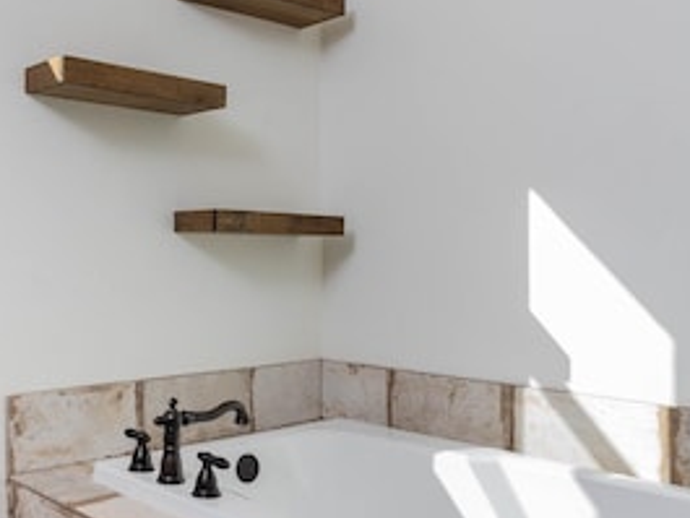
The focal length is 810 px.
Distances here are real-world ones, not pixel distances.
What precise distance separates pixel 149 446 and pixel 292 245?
2.80ft

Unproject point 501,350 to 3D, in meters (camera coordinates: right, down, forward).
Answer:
(0.40, 0.24, 2.24)

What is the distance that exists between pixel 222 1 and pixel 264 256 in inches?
29.9

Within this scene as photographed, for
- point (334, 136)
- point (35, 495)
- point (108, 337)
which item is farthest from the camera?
point (334, 136)

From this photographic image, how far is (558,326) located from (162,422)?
3.30 ft

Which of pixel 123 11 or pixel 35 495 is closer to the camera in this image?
pixel 35 495

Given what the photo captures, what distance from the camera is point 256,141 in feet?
8.10

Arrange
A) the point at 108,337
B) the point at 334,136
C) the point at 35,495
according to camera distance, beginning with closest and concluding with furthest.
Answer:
the point at 35,495 → the point at 108,337 → the point at 334,136

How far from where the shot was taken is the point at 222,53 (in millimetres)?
2365

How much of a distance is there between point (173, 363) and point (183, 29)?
3.08ft

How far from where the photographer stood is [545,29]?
2153 mm

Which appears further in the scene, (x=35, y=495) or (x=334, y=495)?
(x=334, y=495)

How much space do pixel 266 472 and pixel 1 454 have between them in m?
0.70

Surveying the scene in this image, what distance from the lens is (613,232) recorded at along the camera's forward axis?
2040mm

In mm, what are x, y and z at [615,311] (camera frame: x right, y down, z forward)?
(620, 123, 2038)

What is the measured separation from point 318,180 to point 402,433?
84cm

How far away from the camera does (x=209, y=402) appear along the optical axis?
231cm

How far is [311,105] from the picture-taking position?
8.69 ft

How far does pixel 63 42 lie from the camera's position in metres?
1.97

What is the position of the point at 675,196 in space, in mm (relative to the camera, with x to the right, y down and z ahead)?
(715, -138, 1943)

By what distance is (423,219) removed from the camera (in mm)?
2412

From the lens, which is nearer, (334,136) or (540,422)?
(540,422)

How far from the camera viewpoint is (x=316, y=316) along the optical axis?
2676mm
